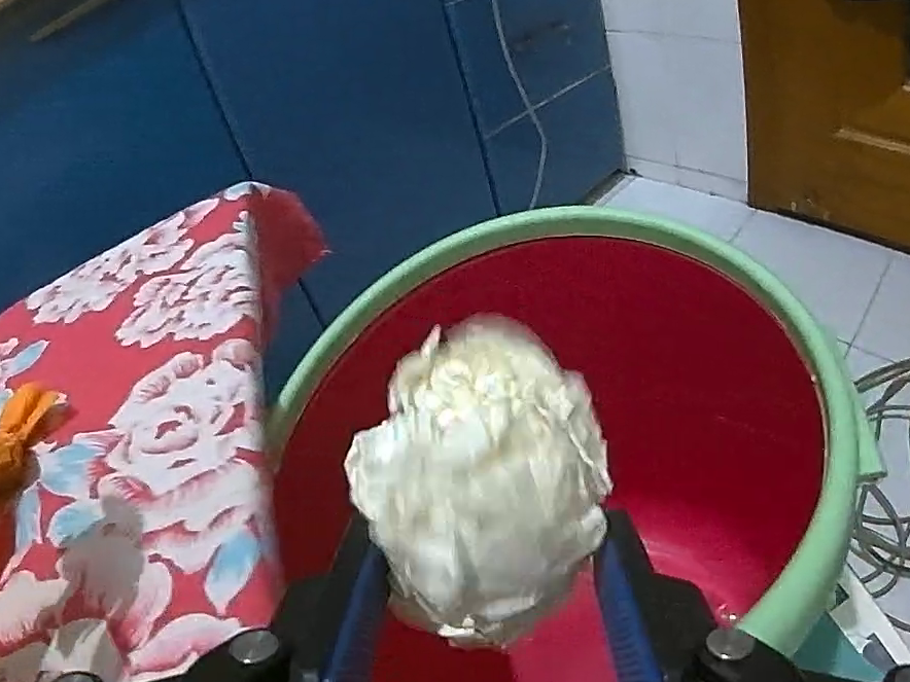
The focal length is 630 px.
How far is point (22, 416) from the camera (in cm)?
25.9
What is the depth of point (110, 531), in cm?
21.1
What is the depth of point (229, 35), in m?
0.640
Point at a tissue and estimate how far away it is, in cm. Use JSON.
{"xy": [481, 483], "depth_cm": 10.3}
